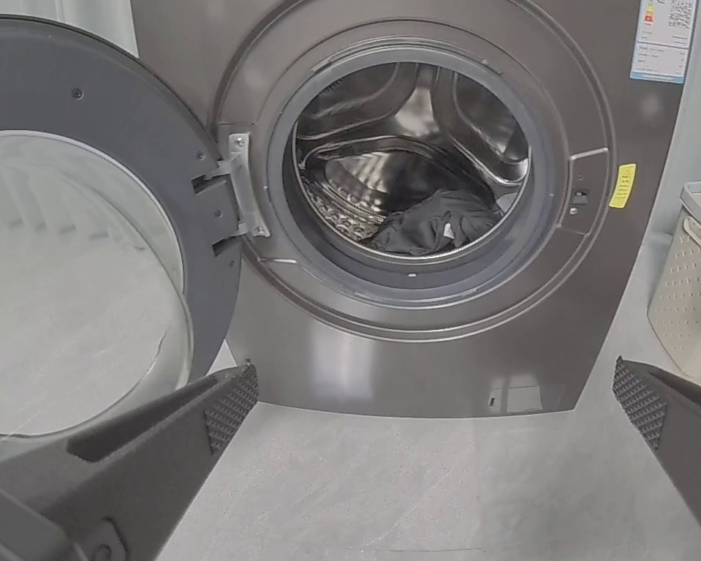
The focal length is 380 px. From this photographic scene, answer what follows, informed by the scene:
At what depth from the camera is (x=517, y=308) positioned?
47.6 cm

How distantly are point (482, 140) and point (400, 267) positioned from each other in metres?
0.29

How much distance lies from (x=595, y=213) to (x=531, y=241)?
82 mm

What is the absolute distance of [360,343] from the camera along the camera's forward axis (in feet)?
1.85

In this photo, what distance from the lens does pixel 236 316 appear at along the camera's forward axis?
581mm

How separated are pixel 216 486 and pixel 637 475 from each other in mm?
701

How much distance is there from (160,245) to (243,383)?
0.31m

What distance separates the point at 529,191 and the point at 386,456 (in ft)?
1.65

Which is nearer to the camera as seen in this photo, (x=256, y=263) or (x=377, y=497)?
(x=256, y=263)

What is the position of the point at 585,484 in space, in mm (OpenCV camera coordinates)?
(363, 364, 539)

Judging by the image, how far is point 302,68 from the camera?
0.33m

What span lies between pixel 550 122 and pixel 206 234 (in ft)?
1.23

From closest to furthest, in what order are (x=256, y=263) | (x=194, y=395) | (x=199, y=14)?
(x=194, y=395) < (x=199, y=14) < (x=256, y=263)

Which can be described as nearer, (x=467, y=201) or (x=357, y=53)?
(x=357, y=53)

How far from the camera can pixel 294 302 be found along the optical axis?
0.53 metres

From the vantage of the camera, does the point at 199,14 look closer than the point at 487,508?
Yes

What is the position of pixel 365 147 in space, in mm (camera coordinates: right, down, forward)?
(24, -244, 674)

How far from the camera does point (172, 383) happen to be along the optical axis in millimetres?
357

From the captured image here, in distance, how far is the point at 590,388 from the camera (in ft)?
2.19

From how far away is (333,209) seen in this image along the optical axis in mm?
724

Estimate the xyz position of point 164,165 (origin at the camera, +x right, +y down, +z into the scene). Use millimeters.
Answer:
(-177, -97, 333)

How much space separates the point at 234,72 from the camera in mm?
349

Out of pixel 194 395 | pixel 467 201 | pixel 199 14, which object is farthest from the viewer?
pixel 467 201
